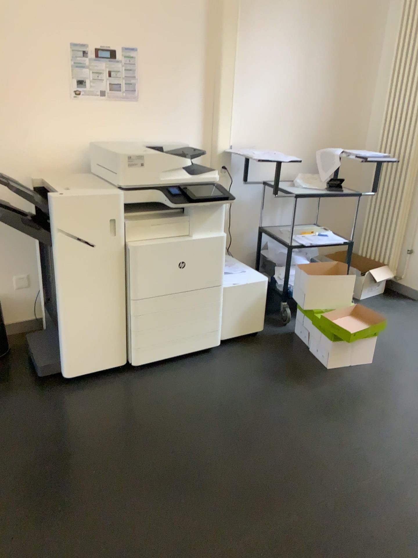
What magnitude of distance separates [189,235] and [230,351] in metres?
0.81

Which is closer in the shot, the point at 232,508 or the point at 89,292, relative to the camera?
the point at 232,508

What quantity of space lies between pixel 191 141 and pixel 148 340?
1.40 meters

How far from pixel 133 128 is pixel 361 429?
2170 mm

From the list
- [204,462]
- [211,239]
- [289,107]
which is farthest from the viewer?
[289,107]

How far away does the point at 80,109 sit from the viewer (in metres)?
2.73

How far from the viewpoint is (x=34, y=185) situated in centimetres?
243

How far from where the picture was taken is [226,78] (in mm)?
3098

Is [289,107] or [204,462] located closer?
[204,462]

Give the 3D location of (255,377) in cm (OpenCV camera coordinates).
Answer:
(27, 59, 265)

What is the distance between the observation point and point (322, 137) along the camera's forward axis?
3.75 m

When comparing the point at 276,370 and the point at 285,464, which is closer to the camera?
the point at 285,464

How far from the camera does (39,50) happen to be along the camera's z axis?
2525mm

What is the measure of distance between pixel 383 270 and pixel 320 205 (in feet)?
2.52

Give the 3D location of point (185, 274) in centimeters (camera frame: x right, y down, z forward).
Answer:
(-13, 1, 257)

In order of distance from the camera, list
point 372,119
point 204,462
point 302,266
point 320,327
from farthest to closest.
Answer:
1. point 372,119
2. point 302,266
3. point 320,327
4. point 204,462

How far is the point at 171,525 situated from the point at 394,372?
64.2 inches

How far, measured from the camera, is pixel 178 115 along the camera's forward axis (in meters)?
3.07

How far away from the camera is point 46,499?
5.82 feet

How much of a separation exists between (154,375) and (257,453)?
0.78m

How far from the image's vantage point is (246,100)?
10.7ft

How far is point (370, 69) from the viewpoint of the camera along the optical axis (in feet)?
12.2

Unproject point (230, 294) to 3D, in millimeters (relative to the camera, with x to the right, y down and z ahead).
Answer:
(137, 130, 2822)
